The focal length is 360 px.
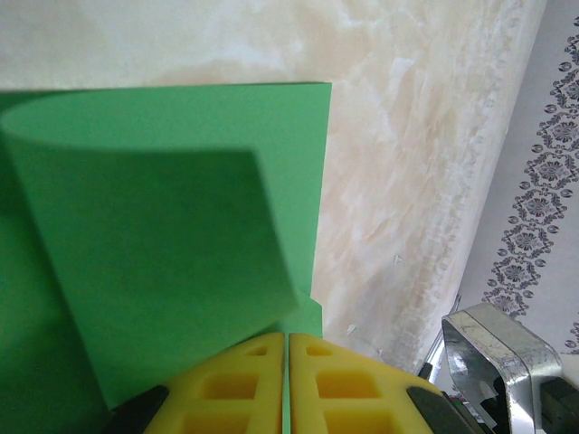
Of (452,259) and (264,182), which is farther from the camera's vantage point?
(452,259)

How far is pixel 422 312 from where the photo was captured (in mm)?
332

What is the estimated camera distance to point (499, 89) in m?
0.341

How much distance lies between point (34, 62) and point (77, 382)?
0.045 m

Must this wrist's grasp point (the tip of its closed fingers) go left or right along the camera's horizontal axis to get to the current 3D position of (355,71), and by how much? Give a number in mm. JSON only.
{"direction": "right", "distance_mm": 19}

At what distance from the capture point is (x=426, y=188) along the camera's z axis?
203mm

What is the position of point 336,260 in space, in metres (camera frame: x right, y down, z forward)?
(0.019, 0.014, 0.124)

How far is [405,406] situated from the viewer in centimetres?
5.8

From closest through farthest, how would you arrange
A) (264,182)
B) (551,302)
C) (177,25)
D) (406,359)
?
(177,25), (264,182), (406,359), (551,302)

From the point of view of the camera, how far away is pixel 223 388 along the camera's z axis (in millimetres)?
72

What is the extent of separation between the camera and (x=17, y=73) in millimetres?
37

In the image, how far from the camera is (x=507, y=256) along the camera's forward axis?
60.0 centimetres

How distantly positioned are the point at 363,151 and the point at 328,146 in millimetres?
24

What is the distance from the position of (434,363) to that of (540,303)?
0.219 m

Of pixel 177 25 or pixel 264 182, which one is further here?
pixel 264 182

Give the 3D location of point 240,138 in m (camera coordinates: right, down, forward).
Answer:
(-0.008, -0.015, 0.065)

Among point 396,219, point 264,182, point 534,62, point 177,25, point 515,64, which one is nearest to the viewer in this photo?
point 177,25

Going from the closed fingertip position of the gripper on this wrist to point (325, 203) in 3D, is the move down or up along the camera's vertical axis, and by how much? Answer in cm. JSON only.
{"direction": "up", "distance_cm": 3.9}

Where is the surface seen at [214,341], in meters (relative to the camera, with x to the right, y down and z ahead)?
(-0.014, 0.025, 0.074)

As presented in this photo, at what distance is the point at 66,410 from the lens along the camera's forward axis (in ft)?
0.175

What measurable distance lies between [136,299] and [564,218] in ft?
2.199

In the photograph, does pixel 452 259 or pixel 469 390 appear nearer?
pixel 469 390

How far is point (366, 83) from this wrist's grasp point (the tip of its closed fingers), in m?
0.079

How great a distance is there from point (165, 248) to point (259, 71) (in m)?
0.037

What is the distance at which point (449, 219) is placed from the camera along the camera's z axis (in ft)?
0.999

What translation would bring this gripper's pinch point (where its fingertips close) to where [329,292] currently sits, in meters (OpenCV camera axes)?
(0.016, -0.008, 0.033)
